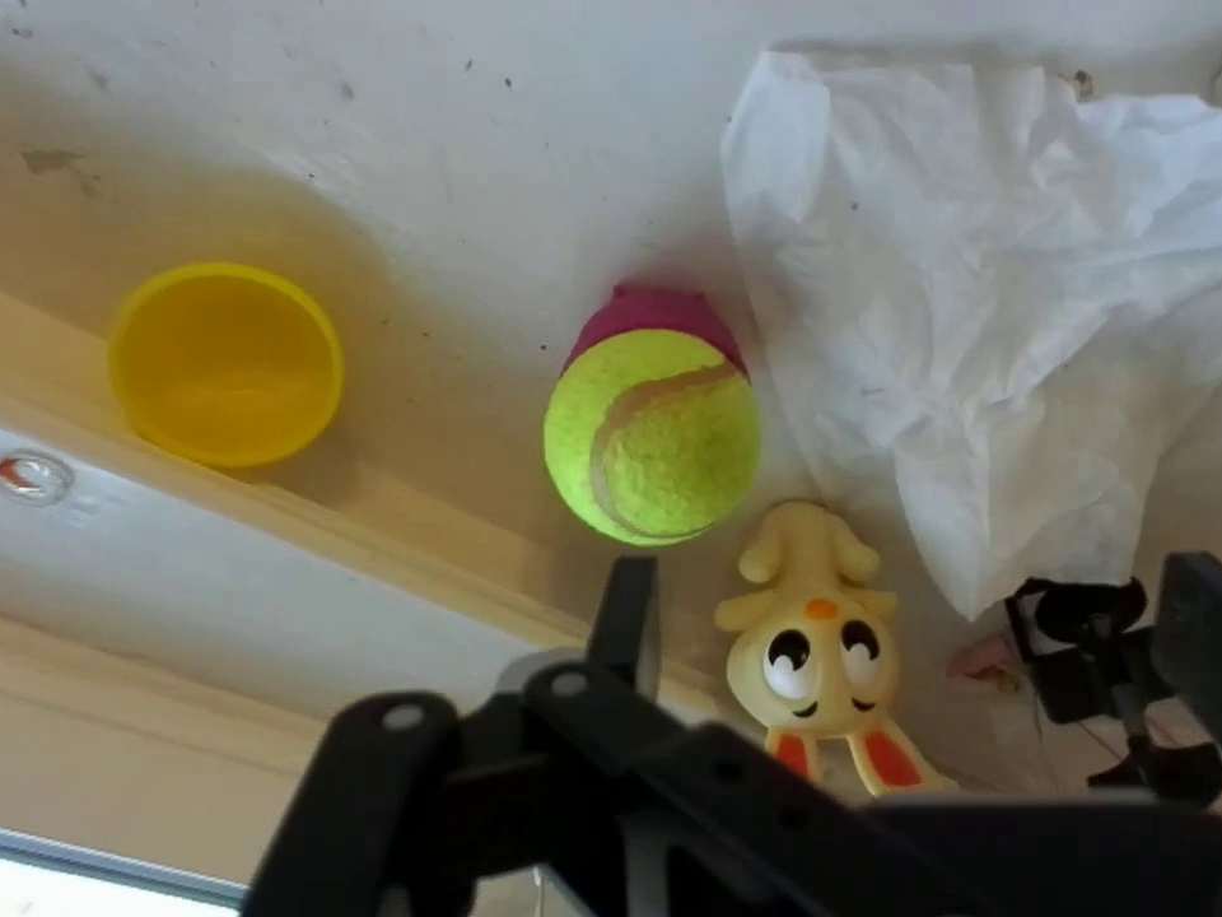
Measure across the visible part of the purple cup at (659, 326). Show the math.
Actual size ≈ 4.4 cm
Endpoints: (582, 328), (728, 326)
Apparent size = √((728 − 582)² + (328 − 326)²) = 146 px
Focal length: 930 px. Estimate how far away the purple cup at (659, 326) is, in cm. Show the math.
Depth = focal length × actual size / apparent size = 930 × 4.4 / 146 = 28.0 cm
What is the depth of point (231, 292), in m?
0.266
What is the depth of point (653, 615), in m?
0.141
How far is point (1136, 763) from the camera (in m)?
0.324
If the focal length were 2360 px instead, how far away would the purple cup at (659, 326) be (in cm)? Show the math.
Depth = focal length × actual size / apparent size = 2360 × 4.4 / 146 = 71.1 cm
